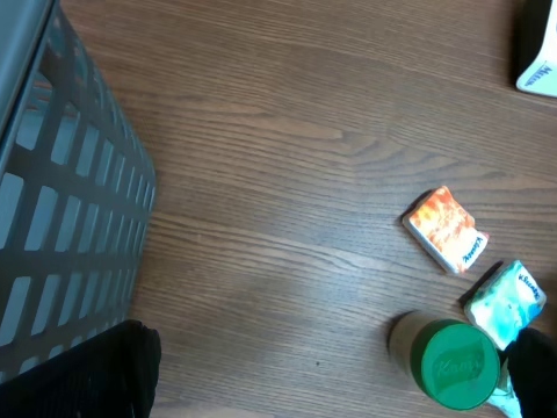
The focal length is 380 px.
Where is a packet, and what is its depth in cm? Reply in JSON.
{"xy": [440, 224], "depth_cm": 36.6}
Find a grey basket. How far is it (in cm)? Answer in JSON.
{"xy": [56, 175], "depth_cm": 15.6}
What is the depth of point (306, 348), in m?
0.36
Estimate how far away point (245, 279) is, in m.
0.36
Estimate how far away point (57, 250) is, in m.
0.17
